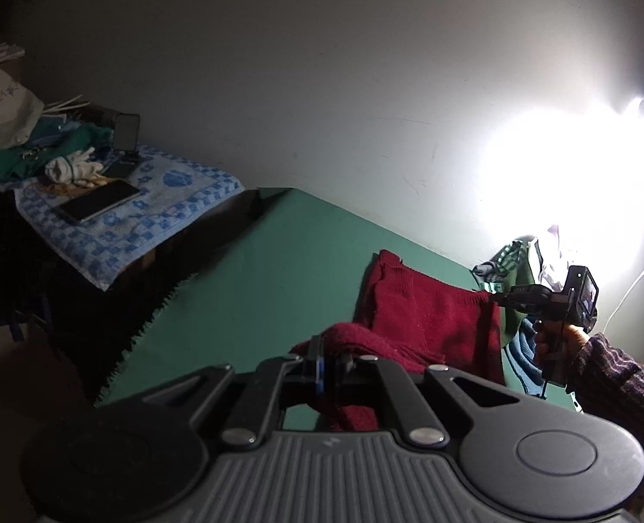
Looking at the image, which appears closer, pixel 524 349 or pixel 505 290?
pixel 524 349

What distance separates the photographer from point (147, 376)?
296mm

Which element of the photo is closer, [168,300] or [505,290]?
[168,300]

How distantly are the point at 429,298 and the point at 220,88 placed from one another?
2.321 feet

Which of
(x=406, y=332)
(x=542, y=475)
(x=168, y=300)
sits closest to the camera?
(x=542, y=475)

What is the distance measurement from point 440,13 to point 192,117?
0.677 m

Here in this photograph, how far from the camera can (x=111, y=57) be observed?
686 millimetres

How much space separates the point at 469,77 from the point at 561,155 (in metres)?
0.310

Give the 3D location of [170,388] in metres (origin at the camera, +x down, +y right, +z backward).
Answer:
(0.035, -0.043, -0.078)

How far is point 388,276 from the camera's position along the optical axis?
1.946ft

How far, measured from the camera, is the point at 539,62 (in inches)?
20.33

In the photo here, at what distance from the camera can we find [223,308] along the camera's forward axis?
420 millimetres

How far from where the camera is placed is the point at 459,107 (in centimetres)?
63.3

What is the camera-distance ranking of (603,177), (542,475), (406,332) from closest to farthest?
(542,475) < (406,332) < (603,177)

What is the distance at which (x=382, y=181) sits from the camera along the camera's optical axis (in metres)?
0.763

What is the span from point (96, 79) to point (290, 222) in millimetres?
848

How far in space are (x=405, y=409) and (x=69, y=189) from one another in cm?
68.9

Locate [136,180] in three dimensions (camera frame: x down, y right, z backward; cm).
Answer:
(-17.5, -40.1, -59.4)

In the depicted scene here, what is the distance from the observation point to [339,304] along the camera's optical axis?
0.513 m

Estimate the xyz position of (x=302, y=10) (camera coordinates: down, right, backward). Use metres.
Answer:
(-0.586, -0.051, -0.580)

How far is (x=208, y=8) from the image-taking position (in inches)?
23.47

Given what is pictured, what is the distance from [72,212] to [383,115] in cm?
68.1

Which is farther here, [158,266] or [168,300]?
[158,266]
